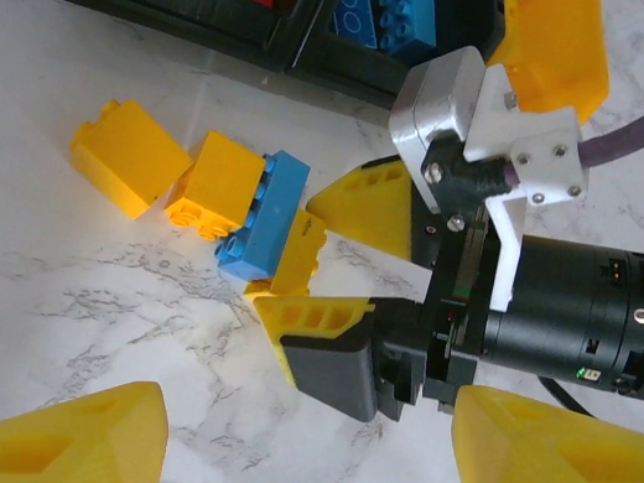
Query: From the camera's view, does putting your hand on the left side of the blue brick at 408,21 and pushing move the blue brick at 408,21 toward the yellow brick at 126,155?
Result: no
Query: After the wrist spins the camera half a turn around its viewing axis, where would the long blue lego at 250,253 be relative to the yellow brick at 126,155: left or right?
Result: left
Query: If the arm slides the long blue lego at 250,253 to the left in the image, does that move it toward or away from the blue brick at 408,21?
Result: away from
